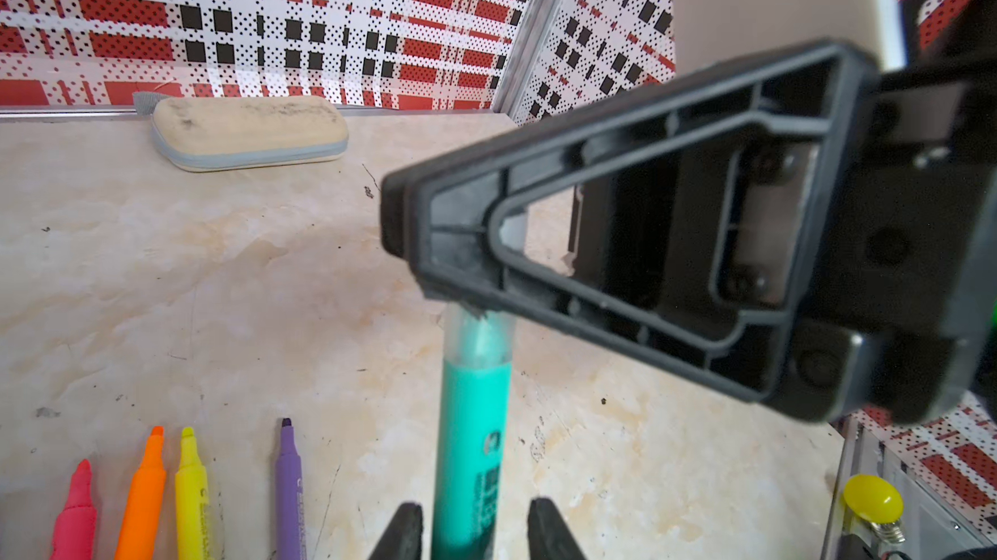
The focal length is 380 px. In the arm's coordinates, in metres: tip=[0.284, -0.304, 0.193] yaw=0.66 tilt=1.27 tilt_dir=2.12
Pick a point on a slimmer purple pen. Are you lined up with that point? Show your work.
Slimmer purple pen: pixel (290, 529)
Spot straight below the gripper: (473, 521)
Gap right in the image ≈ -0.056 m
Gap up in the image ≈ 0.039 m, after correcting for the viewing angle (in raw pixels, the point is below the landing spot)
Image right, in the arm's axes = (cos(yaw), sin(yaw)) = (cos(0.66), sin(0.66)) = (0.790, 0.613)
Image up, in the arm's axes = (-sin(yaw), cos(yaw)) = (-0.613, 0.790)
Move = gap right × image right + gap up × image up = -0.056 × (0.790, 0.613) + 0.039 × (-0.613, 0.790) = (-0.068, -0.004) m
Goal = tip + move = (0.284, -0.304) + (-0.068, -0.004) = (0.216, -0.308) m
Distance to move = √((-0.068)² + (-0.004)²) = 0.068 m
Lined up (within 0.02 m)? 0.068 ≥ 0.02, so no
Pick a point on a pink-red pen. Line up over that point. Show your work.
Pink-red pen: pixel (69, 547)
Spot straight below the gripper: (473, 521)
Gap right in the image ≈ -0.152 m
Gap up in the image ≈ 0.022 m, after correcting for the viewing angle (in raw pixels, the point is below the landing spot)
Image right, in the arm's axes = (cos(yaw), sin(yaw)) = (cos(0.66), sin(0.66)) = (0.790, 0.613)
Image up, in the arm's axes = (-sin(yaw), cos(yaw)) = (-0.613, 0.790)
Move = gap right × image right + gap up × image up = -0.152 × (0.790, 0.613) + 0.022 × (-0.613, 0.790) = (-0.134, -0.076) m
Goal = tip + move = (0.284, -0.304) + (-0.134, -0.076) = (0.150, -0.380) m
Distance to move = √((-0.134)² + (-0.076)²) = 0.154 m
Lined up before moving (within 0.02 m)? 0.154 ≥ 0.02, so no
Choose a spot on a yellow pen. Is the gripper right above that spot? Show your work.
Yellow pen: pixel (196, 547)
Spot straight below the gripper: (473, 521)
Gap right in the image ≈ -0.100 m
Gap up in the image ≈ 0.027 m, after correcting for the viewing angle (in raw pixels, the point is below the landing spot)
Image right, in the arm's axes = (cos(yaw), sin(yaw)) = (cos(0.66), sin(0.66)) = (0.790, 0.613)
Image up, in the arm's axes = (-sin(yaw), cos(yaw)) = (-0.613, 0.790)
Move = gap right × image right + gap up × image up = -0.100 × (0.790, 0.613) + 0.027 × (-0.613, 0.790) = (-0.096, -0.040) m
Goal = tip + move = (0.284, -0.304) + (-0.096, -0.040) = (0.188, -0.344) m
Distance to move = √((-0.096)² + (-0.040)²) = 0.104 m
Lined up (within 0.02 m)? 0.104 ≥ 0.02, so no
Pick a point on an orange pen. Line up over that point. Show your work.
Orange pen: pixel (136, 529)
Spot straight below the gripper: (473, 521)
Gap right in the image ≈ -0.129 m
Gap up in the image ≈ 0.032 m, after correcting for the viewing angle (in raw pixels, the point is below the landing spot)
Image right, in the arm's axes = (cos(yaw), sin(yaw)) = (cos(0.66), sin(0.66)) = (0.790, 0.613)
Image up, in the arm's axes = (-sin(yaw), cos(yaw)) = (-0.613, 0.790)
Move = gap right × image right + gap up × image up = -0.129 × (0.790, 0.613) + 0.032 × (-0.613, 0.790) = (-0.122, -0.054) m
Goal = tip + move = (0.284, -0.304) + (-0.122, -0.054) = (0.162, -0.358) m
Distance to move = √((-0.122)² + (-0.054)²) = 0.133 m
Lined up before moving (within 0.02 m)? 0.133 ≥ 0.02, so no
